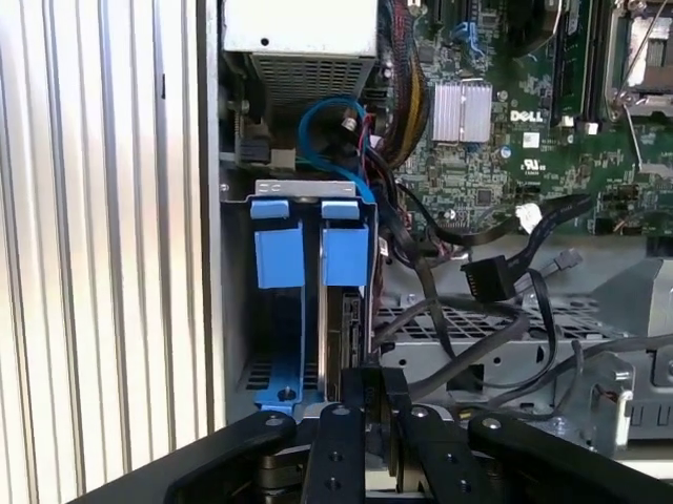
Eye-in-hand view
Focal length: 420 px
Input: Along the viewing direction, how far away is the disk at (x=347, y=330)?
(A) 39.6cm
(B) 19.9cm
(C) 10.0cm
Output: (B)
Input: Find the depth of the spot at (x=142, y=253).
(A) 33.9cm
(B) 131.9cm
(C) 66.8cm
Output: (A)
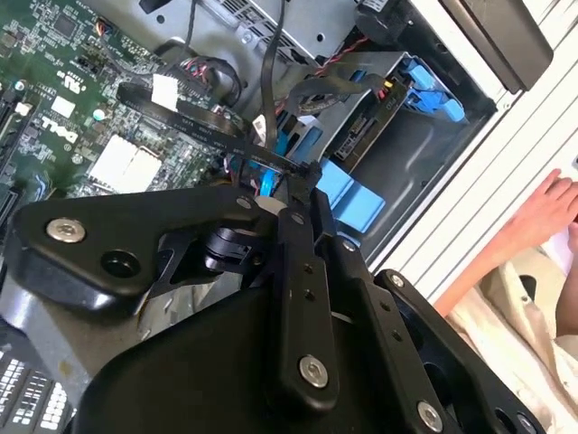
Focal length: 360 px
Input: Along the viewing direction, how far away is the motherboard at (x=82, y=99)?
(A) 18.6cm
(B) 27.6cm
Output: (B)
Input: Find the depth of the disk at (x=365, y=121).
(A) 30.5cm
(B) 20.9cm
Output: (B)
